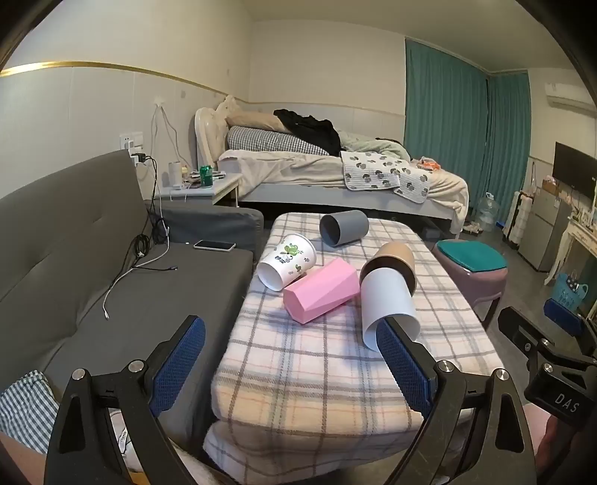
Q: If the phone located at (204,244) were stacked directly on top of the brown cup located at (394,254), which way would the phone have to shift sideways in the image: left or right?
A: Right
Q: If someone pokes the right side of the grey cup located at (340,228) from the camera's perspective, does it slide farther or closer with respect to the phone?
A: Closer
